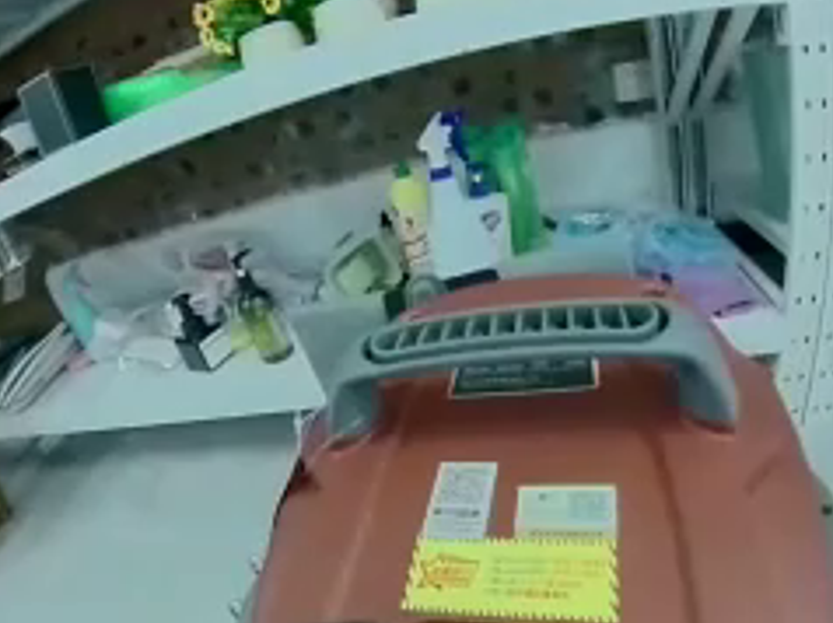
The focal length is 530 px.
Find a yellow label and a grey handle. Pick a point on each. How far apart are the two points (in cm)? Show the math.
Yellow label: pixel (488, 579), depth ~ 15.2 cm
Grey handle: pixel (589, 323), depth ~ 17.0 cm
Gap across the image ~ 8.7 cm
Depth gap = 17.0 - 15.2 = 1.8 cm
Total distance = sqrt(gap across the image**2 + depth gap**2) = sqrt(8.7**2 + 1.8**2) = 8.9 cm
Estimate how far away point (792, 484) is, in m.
0.149
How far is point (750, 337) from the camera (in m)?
0.614
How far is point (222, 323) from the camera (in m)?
0.949
